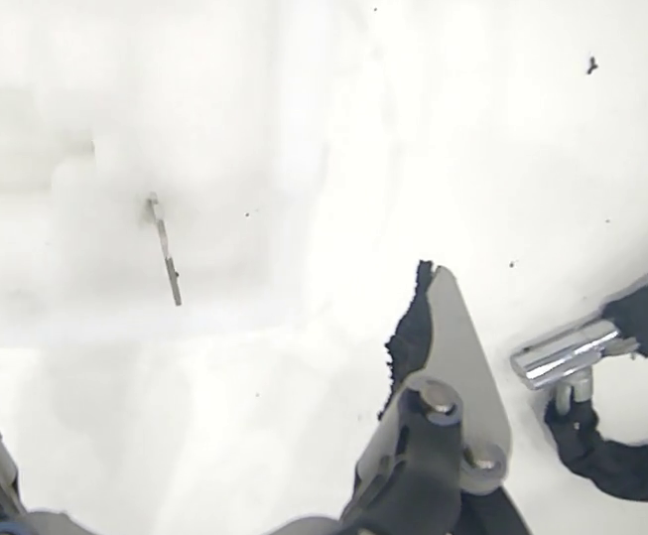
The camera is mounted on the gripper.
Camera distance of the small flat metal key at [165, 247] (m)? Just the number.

0.149

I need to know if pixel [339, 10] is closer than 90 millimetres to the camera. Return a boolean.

false

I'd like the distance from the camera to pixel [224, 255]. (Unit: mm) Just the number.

156

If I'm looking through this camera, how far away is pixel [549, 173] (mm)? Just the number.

231

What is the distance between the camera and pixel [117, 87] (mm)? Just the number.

121

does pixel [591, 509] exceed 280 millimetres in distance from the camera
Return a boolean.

true

